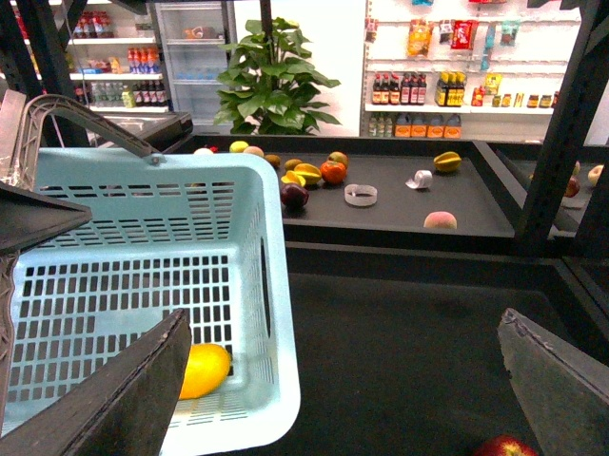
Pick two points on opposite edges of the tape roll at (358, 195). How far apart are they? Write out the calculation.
Real span ~ 9.5 cm
Edge pixels: (344, 195), (376, 195)
Span in pixels = 376 - 344 = 32 px
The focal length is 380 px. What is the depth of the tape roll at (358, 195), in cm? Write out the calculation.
Distance from the camera = focal length * real span / span in pixels = 380 * 9.5 / 32 = 112.8 cm
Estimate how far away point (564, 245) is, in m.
0.816
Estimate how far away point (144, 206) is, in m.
0.450
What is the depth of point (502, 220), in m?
1.015
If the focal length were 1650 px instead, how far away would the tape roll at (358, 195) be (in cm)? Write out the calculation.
Distance from the camera = focal length * real span / span in pixels = 1650 * 9.5 / 32 = 489.8 cm
